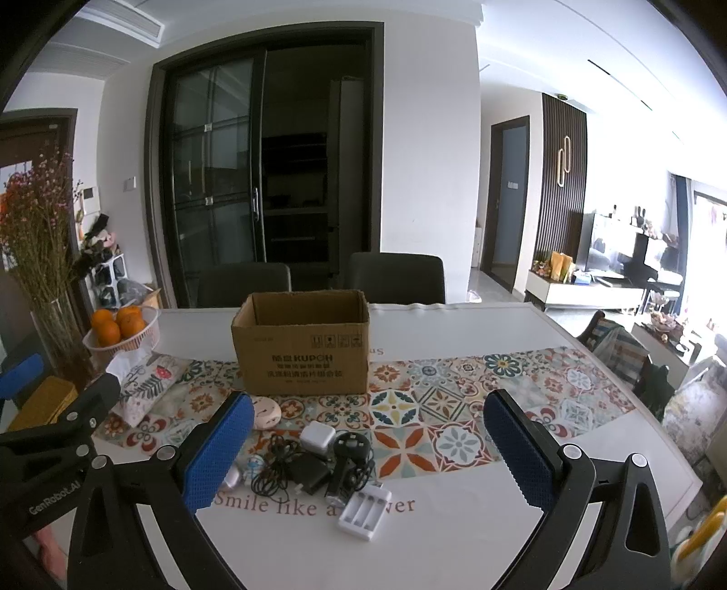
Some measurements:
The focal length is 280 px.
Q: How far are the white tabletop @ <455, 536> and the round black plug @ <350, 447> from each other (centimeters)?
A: 19
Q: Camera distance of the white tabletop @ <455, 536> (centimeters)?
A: 25
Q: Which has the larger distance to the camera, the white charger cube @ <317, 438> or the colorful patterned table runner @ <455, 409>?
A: colorful patterned table runner
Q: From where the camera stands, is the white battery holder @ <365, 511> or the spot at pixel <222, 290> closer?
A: white battery holder @ <365, 511>
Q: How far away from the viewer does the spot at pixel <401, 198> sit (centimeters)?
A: 150
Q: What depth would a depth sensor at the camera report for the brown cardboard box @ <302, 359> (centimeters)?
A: 45
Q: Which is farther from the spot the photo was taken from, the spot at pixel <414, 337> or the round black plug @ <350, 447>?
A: spot at pixel <414, 337>
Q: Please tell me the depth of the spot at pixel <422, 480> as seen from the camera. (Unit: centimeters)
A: 34
